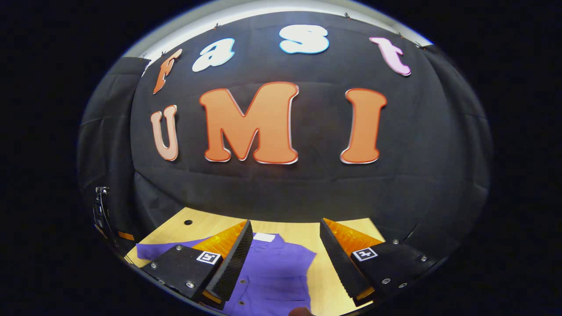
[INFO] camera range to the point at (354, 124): 42 centimeters
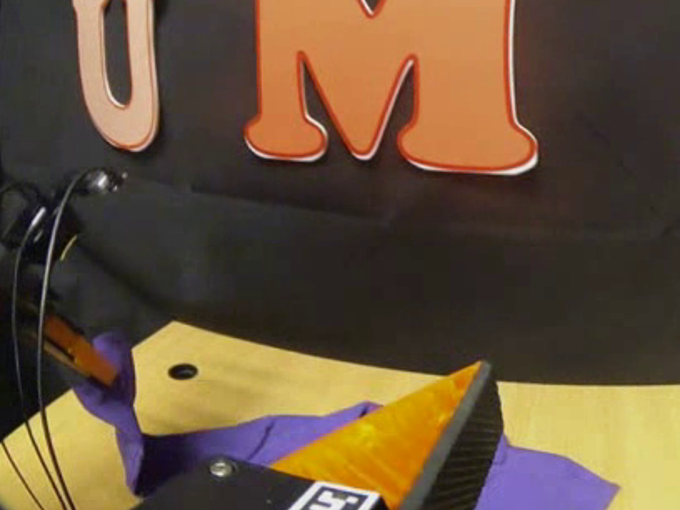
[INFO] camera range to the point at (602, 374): 67 centimeters
